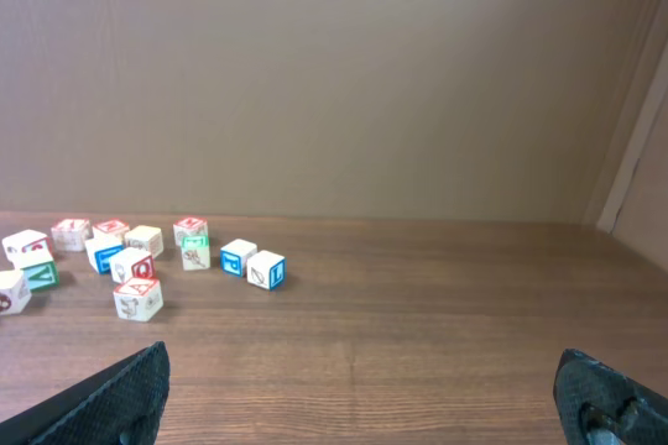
camera range to the bird-marked cube at (1, 292) = 37cm
the bird-marked cube at (1, 292) L-R distance from jaws = left by 33cm
